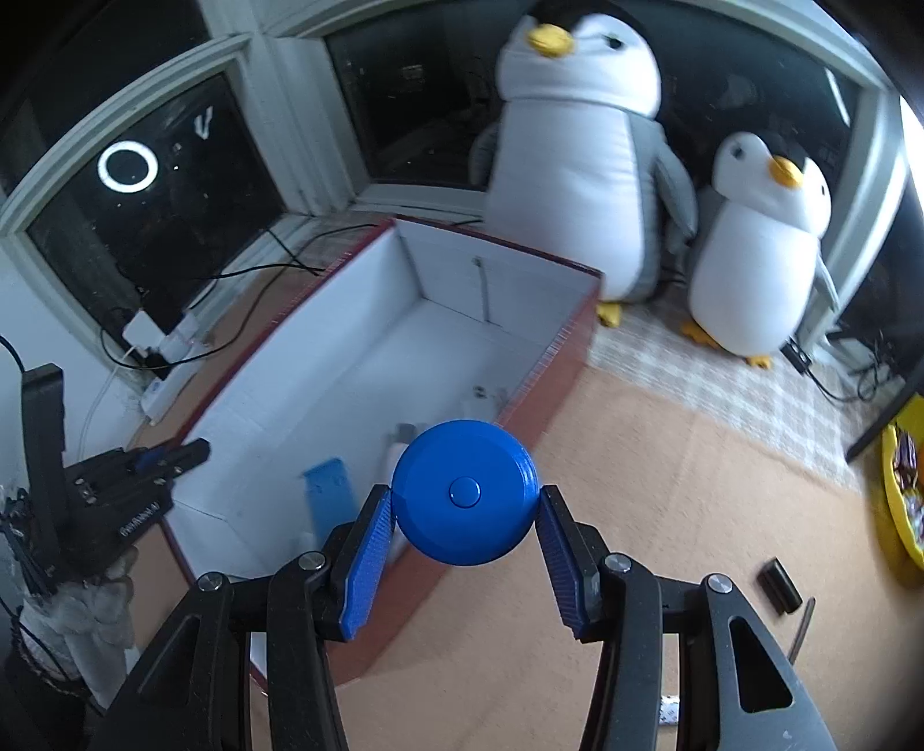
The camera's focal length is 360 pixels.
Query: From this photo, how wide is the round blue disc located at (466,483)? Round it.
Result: Around 5 centimeters, I'd say.
